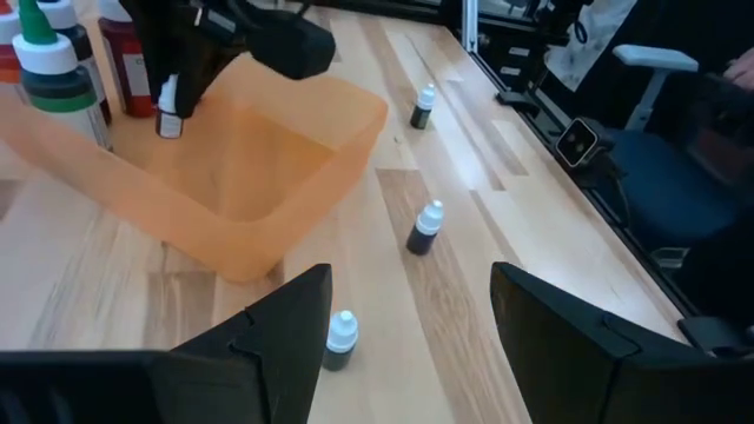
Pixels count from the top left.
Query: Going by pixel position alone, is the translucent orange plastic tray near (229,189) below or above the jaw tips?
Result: Above.
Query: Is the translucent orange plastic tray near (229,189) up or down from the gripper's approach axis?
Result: Down.
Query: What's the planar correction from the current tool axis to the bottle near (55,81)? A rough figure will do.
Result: Left: 0.21m, up: 0.05m.
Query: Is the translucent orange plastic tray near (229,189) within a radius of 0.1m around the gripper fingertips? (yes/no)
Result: No.
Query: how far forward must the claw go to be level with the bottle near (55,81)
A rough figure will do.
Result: About 0.15m.
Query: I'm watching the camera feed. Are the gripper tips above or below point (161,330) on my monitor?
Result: Above.
